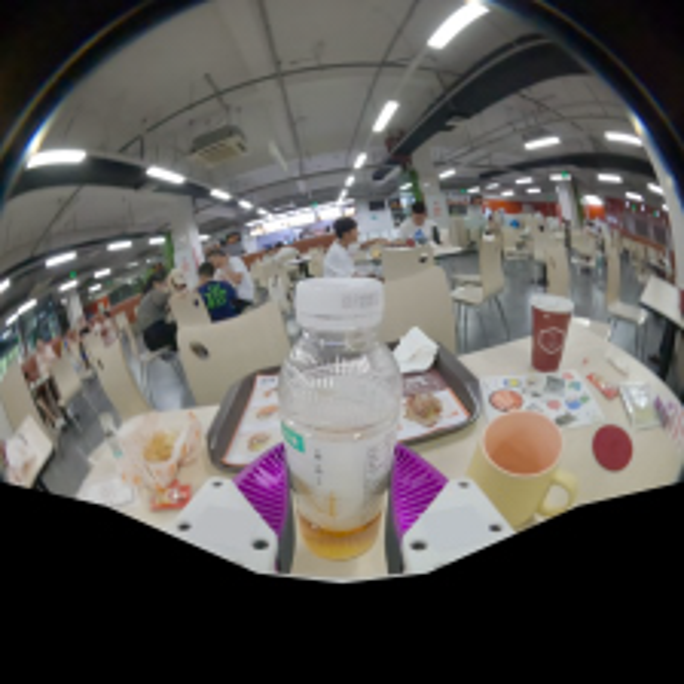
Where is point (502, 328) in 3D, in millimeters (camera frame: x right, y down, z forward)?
(1620, -130, 2360)

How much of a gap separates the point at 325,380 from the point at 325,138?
6.330m

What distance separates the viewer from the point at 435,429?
33.2 centimetres

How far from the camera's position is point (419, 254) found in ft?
5.337

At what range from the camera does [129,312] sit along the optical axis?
16.324ft

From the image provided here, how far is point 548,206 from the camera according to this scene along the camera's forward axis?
18.277ft

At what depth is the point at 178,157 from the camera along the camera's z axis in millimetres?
3076

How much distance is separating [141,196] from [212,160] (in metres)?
2.406

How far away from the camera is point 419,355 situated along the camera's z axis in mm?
486

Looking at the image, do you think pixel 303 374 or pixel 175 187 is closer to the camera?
pixel 303 374

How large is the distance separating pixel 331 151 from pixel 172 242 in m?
4.798

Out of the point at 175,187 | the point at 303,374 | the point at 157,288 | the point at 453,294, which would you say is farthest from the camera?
the point at 175,187

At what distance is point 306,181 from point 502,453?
8.142 metres

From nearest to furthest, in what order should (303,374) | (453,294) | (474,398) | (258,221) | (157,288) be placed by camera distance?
(303,374), (474,398), (453,294), (157,288), (258,221)

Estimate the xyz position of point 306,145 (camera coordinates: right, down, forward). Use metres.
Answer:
(-0.795, -4.373, 4.722)

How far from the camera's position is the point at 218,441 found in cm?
36.3

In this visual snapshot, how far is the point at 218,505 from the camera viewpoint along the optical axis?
0.075 metres

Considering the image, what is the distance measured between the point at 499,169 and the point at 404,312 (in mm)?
8560

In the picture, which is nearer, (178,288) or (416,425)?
(416,425)

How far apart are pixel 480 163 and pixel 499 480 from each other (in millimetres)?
8658

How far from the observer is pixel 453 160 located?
5.799 m

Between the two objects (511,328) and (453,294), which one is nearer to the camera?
(453,294)

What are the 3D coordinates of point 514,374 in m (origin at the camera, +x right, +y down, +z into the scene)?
(0.305, 0.058, 0.400)
